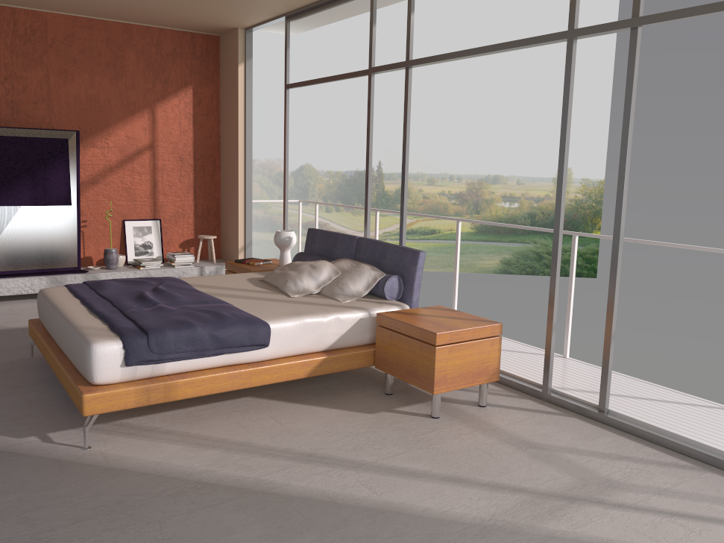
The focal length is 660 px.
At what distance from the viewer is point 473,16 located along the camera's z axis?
77.6 ft

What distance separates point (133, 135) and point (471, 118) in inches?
709

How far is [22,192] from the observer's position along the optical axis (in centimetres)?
705

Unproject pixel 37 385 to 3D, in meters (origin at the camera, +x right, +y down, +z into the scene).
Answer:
(-2.23, 0.78, 4.54)

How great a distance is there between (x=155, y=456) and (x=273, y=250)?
2239 centimetres

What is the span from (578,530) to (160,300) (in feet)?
9.75

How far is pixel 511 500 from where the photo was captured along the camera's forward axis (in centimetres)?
313

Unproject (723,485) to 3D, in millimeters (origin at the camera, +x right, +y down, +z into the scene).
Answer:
(1825, 1082, 3345)

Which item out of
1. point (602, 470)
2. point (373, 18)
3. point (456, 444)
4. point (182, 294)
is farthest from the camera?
point (373, 18)

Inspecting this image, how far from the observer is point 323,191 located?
25.2 meters

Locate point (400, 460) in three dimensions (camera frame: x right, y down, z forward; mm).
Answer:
(203, 1007, 3530)

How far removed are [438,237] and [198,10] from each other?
730 inches

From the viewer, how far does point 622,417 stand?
13.4ft

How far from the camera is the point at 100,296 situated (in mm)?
4701

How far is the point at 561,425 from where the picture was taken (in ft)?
13.4

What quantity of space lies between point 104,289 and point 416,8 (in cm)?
2160

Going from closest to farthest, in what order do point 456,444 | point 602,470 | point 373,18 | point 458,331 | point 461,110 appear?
1. point 602,470
2. point 456,444
3. point 458,331
4. point 373,18
5. point 461,110

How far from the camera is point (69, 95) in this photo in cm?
756

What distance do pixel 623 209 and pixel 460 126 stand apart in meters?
21.0

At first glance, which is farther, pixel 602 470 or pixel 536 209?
pixel 536 209

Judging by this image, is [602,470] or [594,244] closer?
[602,470]

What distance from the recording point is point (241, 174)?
27.1ft

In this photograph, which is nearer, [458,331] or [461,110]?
[458,331]
